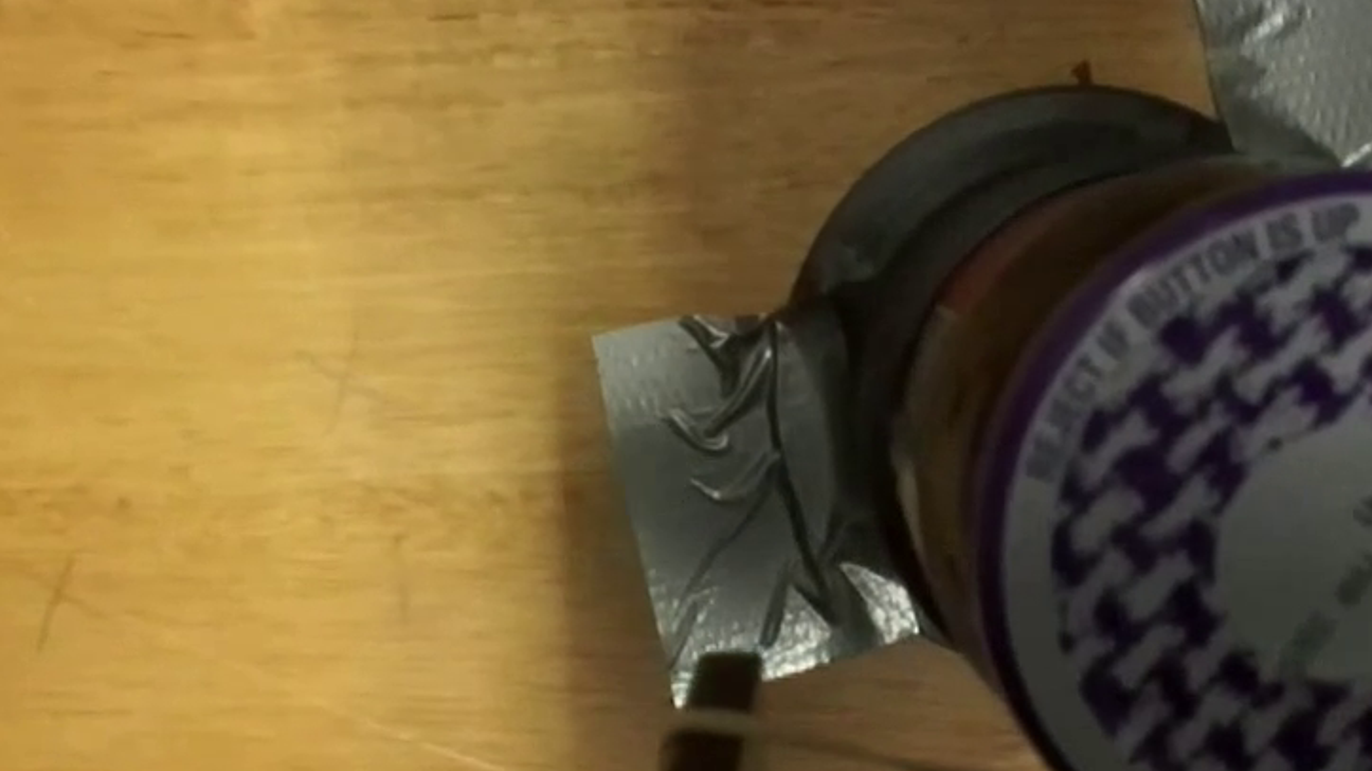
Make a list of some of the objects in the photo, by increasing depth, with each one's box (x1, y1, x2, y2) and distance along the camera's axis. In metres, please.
black round holder: [790, 85, 1234, 637]; 0.236 m
silver duct tape: [593, 303, 921, 705]; 0.251 m

